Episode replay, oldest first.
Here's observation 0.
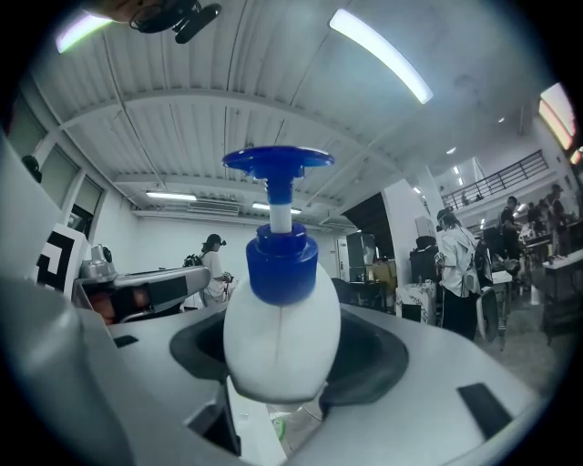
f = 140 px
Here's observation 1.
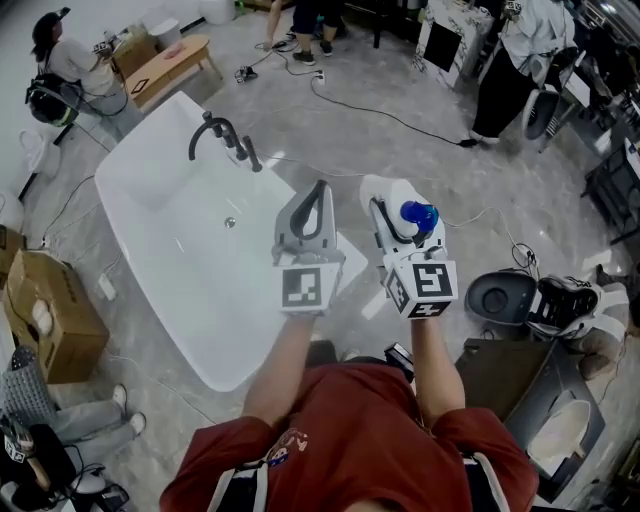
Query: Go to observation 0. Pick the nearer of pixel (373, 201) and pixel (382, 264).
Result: Pixel (382, 264).
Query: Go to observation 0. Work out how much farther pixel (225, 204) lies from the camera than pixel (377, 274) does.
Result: 0.82 metres.
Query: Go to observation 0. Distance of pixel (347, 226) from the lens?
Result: 4.48 metres.
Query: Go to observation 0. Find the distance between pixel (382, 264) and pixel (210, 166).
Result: 3.50 metres.
